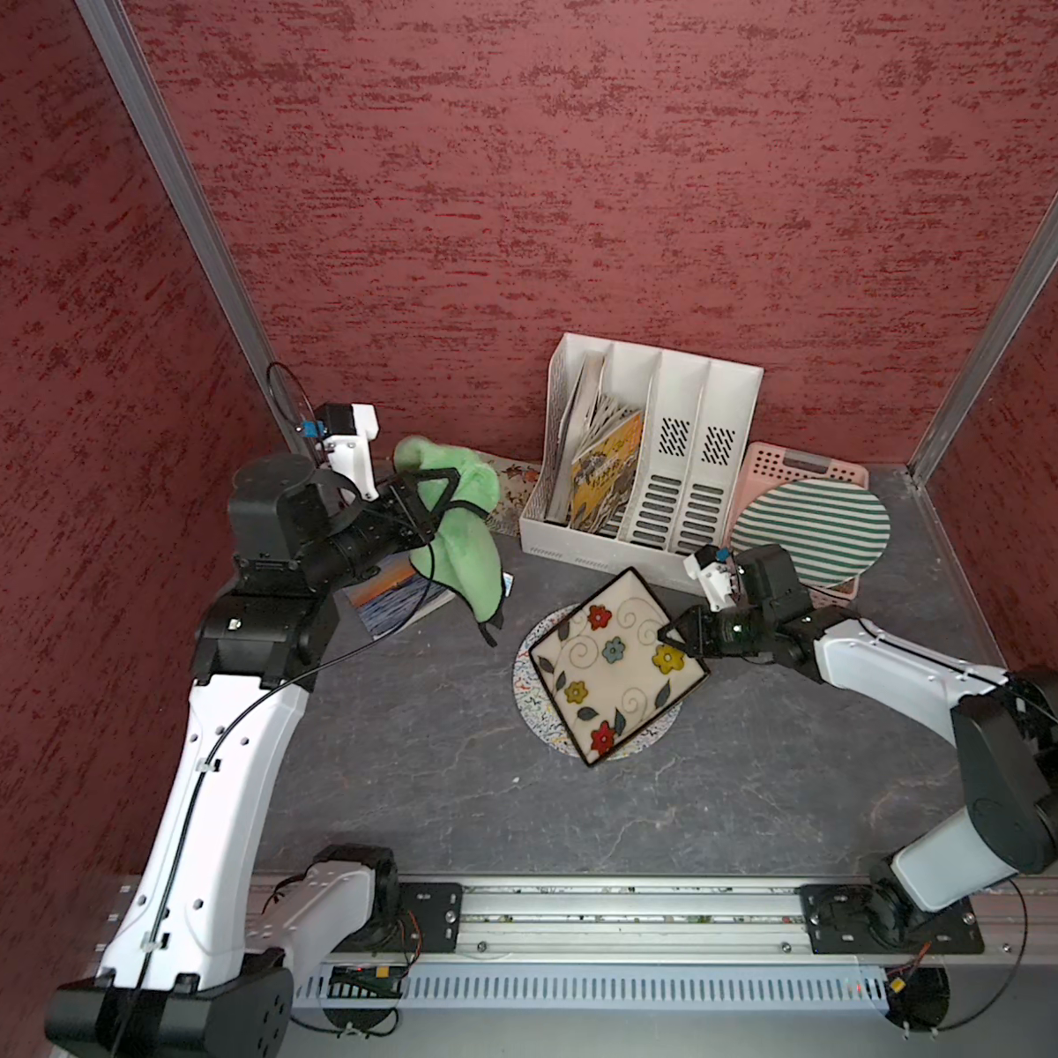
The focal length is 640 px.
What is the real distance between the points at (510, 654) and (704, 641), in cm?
32.6
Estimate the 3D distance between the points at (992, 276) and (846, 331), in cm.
21.4
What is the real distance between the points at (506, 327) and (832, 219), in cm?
51.0
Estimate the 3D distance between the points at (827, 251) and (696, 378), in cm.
25.9
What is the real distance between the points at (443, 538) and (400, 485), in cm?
10.2
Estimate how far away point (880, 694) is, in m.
0.59
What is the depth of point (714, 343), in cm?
106.8
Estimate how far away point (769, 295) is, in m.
0.99
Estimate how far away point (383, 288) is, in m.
0.98
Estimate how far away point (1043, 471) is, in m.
0.95
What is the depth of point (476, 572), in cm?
68.7
